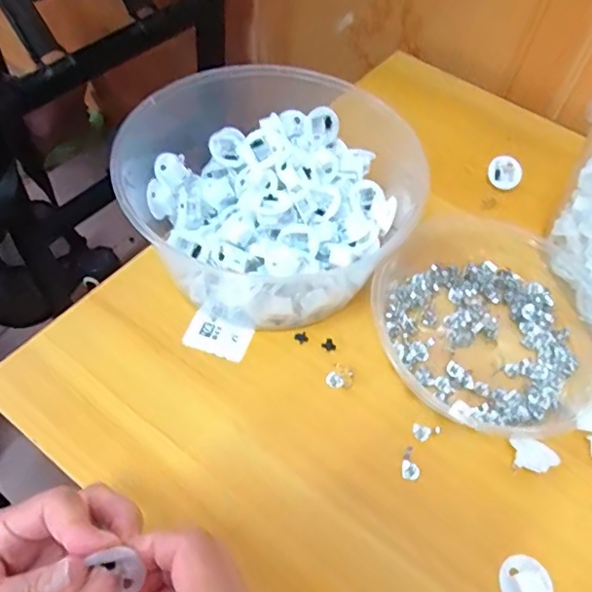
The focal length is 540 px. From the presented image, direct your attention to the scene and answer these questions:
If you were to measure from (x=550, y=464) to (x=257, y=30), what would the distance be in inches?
28.48

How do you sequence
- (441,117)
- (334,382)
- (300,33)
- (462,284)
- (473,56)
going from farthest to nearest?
(300,33) → (473,56) → (441,117) → (462,284) → (334,382)

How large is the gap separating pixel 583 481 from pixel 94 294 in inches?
15.33

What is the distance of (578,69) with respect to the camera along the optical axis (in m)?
0.593

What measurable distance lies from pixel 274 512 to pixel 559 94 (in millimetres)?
554

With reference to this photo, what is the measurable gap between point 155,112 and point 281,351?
0.212 m

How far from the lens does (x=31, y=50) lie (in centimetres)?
65.3

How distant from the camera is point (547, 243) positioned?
49.1 centimetres

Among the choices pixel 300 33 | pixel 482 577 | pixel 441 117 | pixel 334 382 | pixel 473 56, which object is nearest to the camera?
pixel 482 577

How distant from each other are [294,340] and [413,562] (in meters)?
0.175

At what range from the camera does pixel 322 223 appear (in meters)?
0.433

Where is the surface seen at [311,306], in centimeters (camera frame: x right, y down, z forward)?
(1.2, 0.8, 41.9)

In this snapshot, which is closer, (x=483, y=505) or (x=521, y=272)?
(x=483, y=505)

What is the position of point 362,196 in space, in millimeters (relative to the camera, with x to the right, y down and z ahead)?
(57, -85, 461)

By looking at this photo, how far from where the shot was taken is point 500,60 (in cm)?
63.7

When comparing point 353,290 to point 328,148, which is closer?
point 353,290

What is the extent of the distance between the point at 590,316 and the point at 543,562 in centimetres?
20.0

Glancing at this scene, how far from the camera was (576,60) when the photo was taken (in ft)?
1.931

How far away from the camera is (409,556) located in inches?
13.96

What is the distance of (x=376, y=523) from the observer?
0.363 metres

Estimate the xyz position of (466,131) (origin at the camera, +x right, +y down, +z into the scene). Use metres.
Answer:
(0.179, -0.172, 0.565)

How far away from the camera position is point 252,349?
0.419 meters

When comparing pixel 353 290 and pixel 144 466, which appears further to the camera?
pixel 353 290
